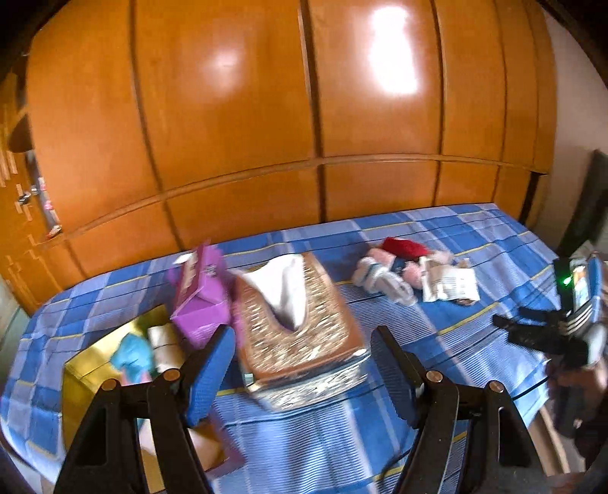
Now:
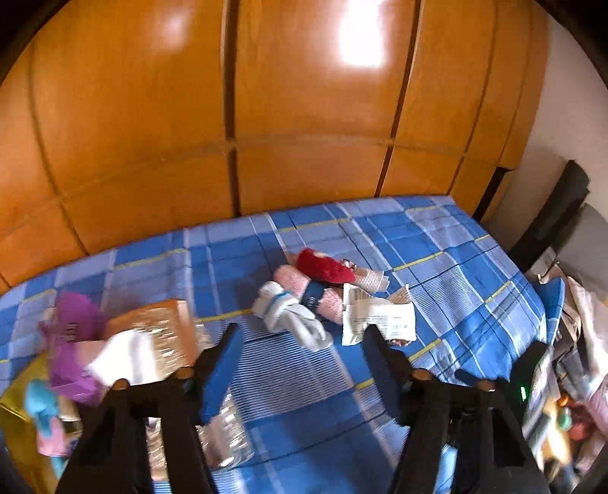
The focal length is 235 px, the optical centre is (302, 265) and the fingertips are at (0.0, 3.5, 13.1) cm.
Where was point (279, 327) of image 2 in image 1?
[376, 289]
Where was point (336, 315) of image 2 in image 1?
[417, 279]
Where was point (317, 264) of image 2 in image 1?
[399, 244]
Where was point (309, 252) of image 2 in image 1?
[391, 238]
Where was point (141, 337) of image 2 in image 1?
[296, 260]
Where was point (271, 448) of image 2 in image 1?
[377, 378]
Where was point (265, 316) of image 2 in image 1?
[365, 280]
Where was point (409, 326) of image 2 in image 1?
[472, 288]
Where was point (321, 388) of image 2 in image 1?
[411, 334]
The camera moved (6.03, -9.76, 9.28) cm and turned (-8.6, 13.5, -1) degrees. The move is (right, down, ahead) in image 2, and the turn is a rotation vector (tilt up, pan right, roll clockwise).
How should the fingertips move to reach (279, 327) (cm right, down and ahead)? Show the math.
Same point in image 1: (376, 289)
Lens distortion: small
Corrected for the turn = (376, 289) rotated by (8.6, -13.5, 1) degrees = (318, 254)
Parallax in y = 254 - 327 = -73 px
Pixels from centre = 254 - 265 = -11 px
Depth = (focal length * move down - pixels from centre * move ahead) / parallax = (235 * (-9.76) - (-11) * 9.28) / (-73) = (-2293.6 - (-102.08)) / (-73) = -2191.52 / (-73) = 30.0 cm
Right of the camera ≈ -3.0 cm
Down from the camera ≈ 8.2 cm
Offset = (right, down, depth) - fingertips = (-3.0, 8.2, 30.0) - (0.0, 3.5, 13.1) = (-3.0, 4.7, 16.9) cm
Would closing now pinch that exact spot? no
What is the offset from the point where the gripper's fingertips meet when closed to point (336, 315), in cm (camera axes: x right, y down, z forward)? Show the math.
Same point in image 1: (417, 279)
Lens distortion: small
Corrected for the turn = (417, 279) rotated by (8.6, -13.5, 1) degrees = (355, 245)
Parallax in y = 245 - 315 = -70 px
Pixels from centre = 245 - 265 = -20 px
Depth = (focal length * move down - pixels from centre * move ahead) / parallax = (235 * (-9.76) - (-20) * 9.28) / (-70) = (-2293.6 - (-185.6)) / (-70) = -2108 / (-70) = 30.1 cm
Right of the camera ≈ 4.4 cm
Down from the camera ≈ 6.6 cm
Offset = (right, down, depth) - fingertips = (4.4, 6.6, 30.1) - (0.0, 3.5, 13.1) = (4.4, 3.1, 17.0) cm
Would closing now pinch that exact spot? no
